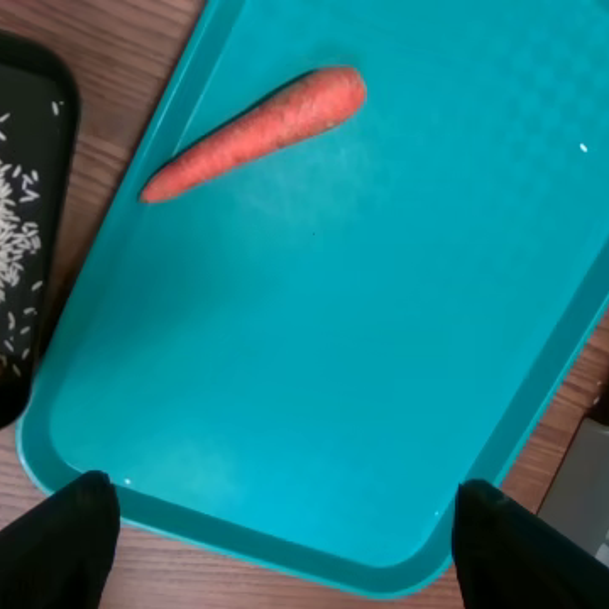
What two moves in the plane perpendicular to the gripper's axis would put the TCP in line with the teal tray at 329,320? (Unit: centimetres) Right 2.5 cm, down 8.3 cm
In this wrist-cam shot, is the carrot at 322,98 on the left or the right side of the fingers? Right
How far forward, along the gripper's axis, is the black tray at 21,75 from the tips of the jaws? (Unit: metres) 0.216 m
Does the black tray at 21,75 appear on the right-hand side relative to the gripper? No
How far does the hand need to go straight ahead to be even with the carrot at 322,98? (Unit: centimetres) 22.0 cm
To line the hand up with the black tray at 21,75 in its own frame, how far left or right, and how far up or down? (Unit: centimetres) Left 12.9 cm, up 5.6 cm
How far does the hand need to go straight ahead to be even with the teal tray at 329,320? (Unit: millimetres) 225 mm
